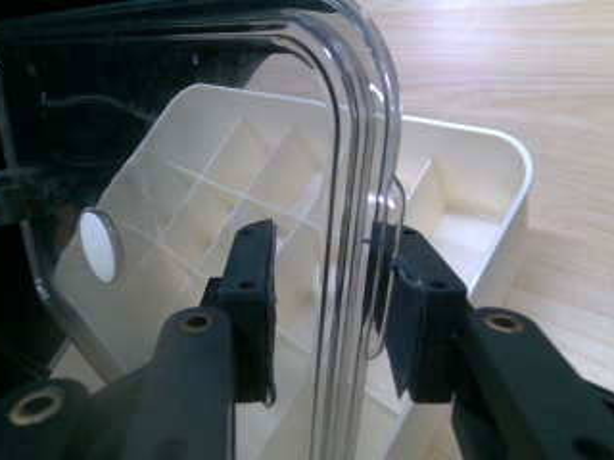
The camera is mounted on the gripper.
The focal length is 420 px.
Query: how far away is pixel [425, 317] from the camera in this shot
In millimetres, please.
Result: Close to 78 mm.
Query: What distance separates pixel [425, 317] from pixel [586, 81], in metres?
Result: Estimated: 0.267 m.
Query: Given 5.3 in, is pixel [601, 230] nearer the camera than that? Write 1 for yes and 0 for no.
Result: 0
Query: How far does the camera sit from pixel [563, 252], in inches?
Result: Estimated at 9.0 in.
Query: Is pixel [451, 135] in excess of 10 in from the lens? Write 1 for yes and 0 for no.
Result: 0
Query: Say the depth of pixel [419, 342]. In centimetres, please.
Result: Estimated at 7.9 cm.
